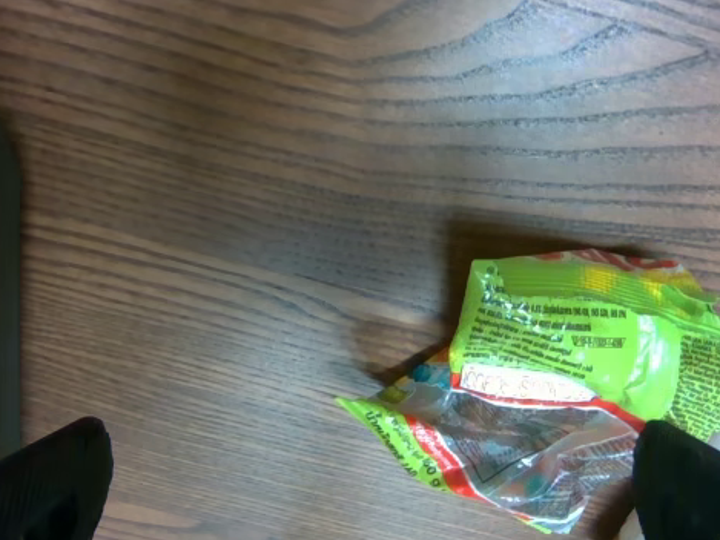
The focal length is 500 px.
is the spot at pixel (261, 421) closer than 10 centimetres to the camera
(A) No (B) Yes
A

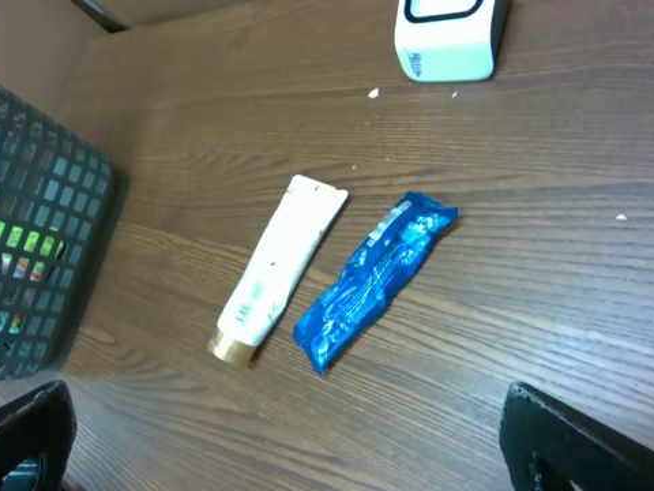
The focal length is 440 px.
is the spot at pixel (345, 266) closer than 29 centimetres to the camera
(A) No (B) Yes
A

